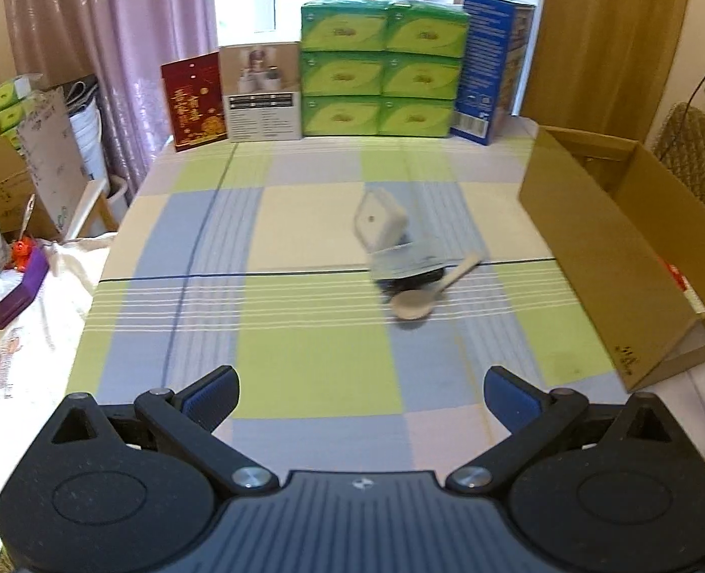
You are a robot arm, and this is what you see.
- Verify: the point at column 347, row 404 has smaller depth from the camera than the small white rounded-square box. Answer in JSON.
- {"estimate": true}
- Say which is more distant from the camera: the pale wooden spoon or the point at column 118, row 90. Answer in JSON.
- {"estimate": "point at column 118, row 90"}
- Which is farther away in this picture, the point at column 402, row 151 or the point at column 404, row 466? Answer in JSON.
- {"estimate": "point at column 402, row 151"}
